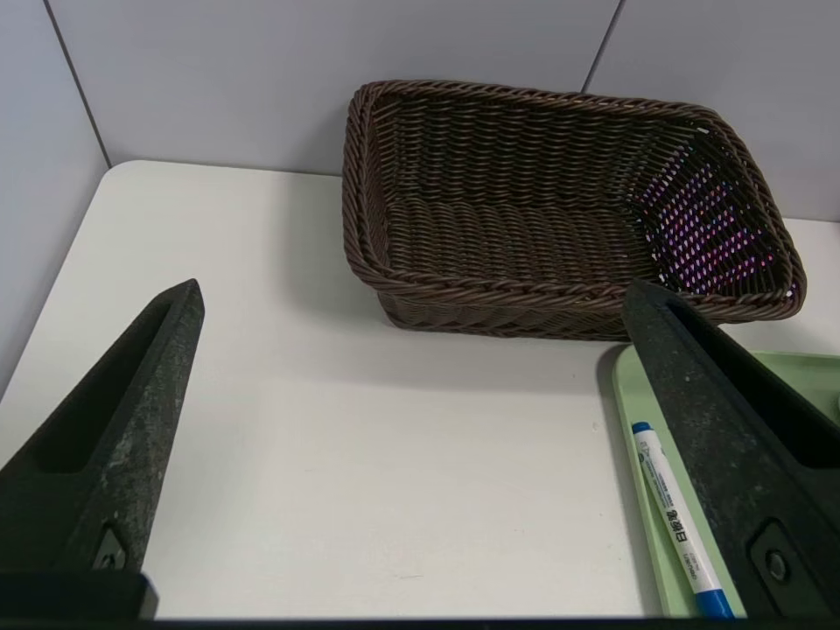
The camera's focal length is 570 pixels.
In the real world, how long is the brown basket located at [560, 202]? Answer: I'd put the brown basket located at [560, 202] at 30.0cm.
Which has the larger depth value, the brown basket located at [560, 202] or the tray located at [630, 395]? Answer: My answer is the brown basket.
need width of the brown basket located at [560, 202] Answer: 19.4cm wide.
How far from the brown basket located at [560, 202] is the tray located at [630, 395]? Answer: Straight line: 18.5cm.
